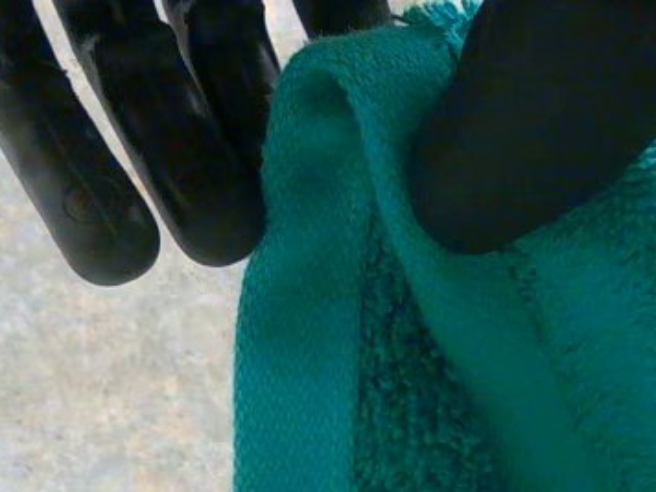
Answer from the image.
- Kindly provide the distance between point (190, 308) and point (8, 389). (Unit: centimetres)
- Approximately 16.5 cm.
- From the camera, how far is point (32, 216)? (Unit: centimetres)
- Approximately 60.2 cm.
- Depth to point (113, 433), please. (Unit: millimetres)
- Approximately 602 mm.
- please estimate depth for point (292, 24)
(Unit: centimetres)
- Approximately 65.3 cm.
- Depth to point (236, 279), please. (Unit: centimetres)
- Approximately 62.9 cm.
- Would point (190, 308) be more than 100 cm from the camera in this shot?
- No.
